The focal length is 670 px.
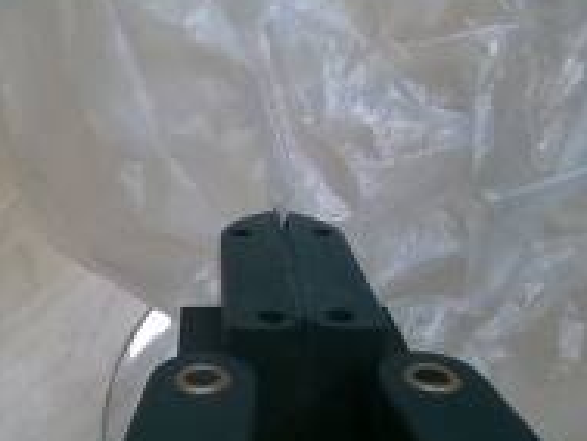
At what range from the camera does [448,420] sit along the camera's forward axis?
0.222ft

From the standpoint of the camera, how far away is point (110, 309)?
0.245 m

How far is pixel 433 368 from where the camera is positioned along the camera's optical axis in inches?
3.05

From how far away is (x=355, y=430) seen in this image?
0.082 meters

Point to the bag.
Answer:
(482, 94)

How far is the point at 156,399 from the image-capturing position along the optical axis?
0.225 ft

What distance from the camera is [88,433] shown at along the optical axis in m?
0.221

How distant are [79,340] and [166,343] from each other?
0.032m

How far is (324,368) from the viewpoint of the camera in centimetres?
8.2

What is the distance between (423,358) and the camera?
0.261 feet

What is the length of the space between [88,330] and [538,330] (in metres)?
0.158

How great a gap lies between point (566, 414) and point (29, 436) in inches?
7.14

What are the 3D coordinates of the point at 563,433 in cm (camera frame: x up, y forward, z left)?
(-7.1, 23.4, -8.9)

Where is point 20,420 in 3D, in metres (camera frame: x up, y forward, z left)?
(-0.069, 0.220, 0.094)
